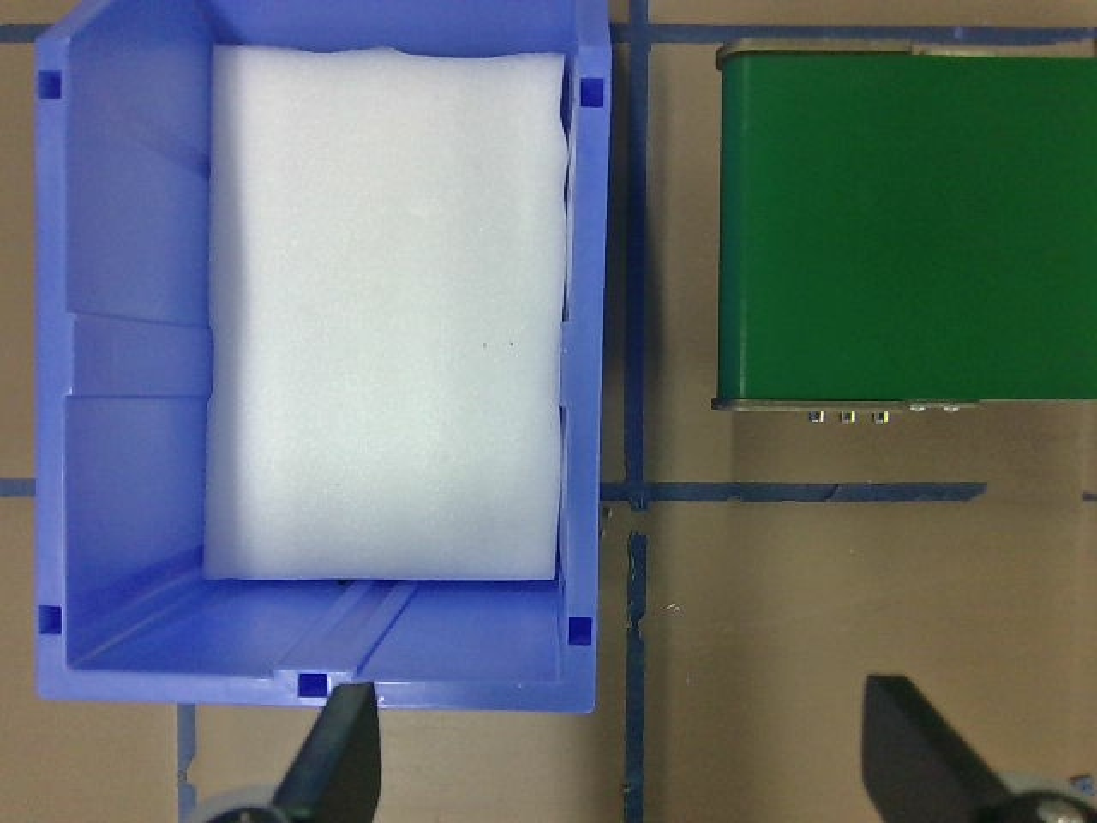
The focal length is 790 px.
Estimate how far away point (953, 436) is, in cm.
40.9
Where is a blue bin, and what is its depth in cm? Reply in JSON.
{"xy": [134, 626], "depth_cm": 31.9}
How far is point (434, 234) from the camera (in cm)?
37.8
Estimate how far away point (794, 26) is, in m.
0.404
